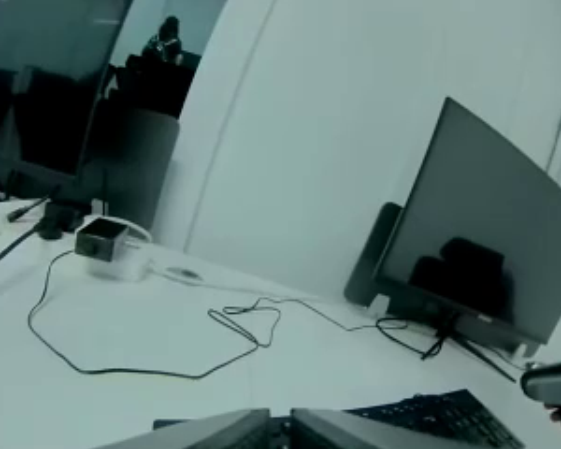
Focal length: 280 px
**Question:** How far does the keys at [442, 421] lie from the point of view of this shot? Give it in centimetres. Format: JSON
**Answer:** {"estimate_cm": 23.9}

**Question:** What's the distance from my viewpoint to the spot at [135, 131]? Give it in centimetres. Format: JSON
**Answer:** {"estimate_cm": 50.0}

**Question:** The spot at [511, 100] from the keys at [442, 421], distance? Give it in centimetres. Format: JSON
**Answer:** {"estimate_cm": 95.2}

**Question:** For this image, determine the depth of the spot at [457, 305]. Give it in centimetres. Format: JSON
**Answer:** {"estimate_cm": 51.9}

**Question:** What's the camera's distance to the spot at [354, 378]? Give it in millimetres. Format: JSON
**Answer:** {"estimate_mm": 333}

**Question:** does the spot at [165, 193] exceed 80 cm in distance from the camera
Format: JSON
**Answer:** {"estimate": false}

